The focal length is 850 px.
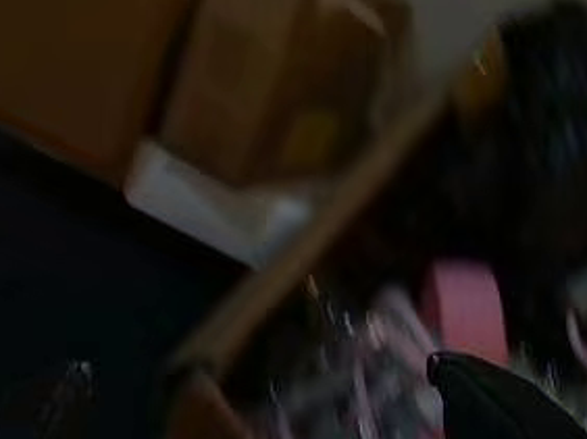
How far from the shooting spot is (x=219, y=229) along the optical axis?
0.881 metres

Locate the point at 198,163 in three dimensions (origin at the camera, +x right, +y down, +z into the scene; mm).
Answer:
(-100, -58, 877)

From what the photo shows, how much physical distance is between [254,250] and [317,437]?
368mm

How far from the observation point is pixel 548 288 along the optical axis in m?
0.606

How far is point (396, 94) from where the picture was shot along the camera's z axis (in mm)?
958

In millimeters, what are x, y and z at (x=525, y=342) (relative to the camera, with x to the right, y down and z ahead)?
(160, 86, 605)

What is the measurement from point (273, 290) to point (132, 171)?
395mm

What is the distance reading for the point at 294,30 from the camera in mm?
789

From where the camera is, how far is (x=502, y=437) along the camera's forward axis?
0.298ft

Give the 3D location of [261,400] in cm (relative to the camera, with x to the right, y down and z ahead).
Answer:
(-2.2, 12.1, 56.0)

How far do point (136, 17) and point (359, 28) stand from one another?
0.712 feet

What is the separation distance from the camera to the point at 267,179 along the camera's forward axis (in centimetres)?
88.2

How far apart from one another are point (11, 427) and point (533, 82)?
62.9 centimetres

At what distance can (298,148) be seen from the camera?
0.891 meters

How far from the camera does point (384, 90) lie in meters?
0.953

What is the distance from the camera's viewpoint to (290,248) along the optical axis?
0.618m

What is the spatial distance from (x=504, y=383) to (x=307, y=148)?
0.807 meters

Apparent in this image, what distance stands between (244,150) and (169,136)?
0.297ft
